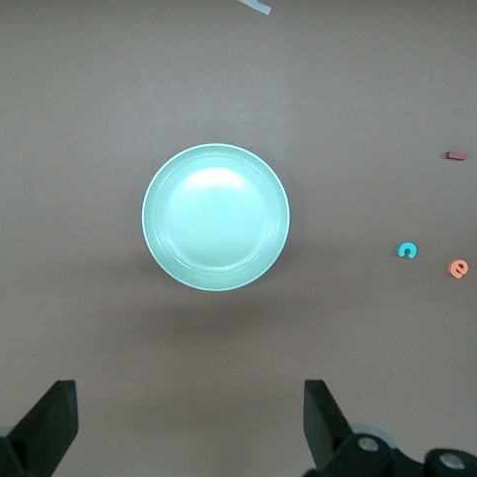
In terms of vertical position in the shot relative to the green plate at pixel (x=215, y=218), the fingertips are further down.
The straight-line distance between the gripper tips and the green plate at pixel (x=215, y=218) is 383mm.
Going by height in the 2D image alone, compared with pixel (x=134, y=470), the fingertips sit higher.
